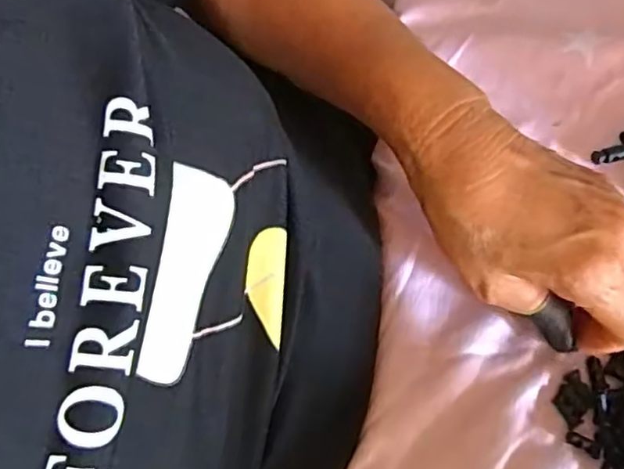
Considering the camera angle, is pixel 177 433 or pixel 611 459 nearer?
pixel 177 433

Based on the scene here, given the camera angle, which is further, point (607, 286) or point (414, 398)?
point (414, 398)

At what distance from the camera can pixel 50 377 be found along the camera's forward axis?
190 millimetres

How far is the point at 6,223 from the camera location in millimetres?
180

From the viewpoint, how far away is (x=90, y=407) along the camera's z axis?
0.194 metres

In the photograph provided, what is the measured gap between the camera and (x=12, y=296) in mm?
181

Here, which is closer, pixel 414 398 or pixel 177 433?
pixel 177 433

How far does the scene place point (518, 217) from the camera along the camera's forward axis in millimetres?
254

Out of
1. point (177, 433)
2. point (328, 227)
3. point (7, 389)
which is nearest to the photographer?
point (7, 389)

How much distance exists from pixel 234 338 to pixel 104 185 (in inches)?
3.13

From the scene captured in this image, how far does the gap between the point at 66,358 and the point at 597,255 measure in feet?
0.666

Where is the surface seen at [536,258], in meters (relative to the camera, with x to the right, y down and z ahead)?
(0.095, 0.010, 0.255)

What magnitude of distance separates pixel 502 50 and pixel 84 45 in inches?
11.15

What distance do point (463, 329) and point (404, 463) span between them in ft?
0.238

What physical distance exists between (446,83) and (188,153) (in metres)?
0.121

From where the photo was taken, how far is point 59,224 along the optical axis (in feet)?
0.635

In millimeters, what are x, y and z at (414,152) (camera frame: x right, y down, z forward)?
(46, -37, 272)

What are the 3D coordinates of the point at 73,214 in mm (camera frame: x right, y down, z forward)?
(-76, -7, 197)

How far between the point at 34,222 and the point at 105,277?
28mm

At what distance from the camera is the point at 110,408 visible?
19.7 cm

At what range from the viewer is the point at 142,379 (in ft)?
0.692

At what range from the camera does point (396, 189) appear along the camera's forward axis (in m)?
0.350

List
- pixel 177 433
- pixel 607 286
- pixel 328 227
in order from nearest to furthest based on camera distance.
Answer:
1. pixel 177 433
2. pixel 607 286
3. pixel 328 227
